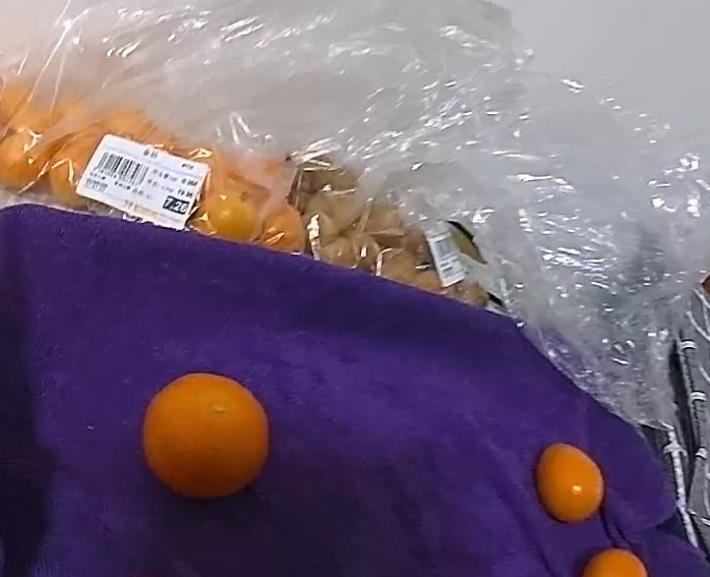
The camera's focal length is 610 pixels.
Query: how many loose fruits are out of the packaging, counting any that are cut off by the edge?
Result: three
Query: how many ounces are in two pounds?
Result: 32 ounces
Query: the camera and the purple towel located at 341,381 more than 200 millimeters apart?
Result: yes
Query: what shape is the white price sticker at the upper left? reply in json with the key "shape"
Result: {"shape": "rectangle"}
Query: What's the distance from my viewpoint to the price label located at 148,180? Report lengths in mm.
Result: 287 millimeters
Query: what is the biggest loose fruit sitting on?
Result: a purple cloth
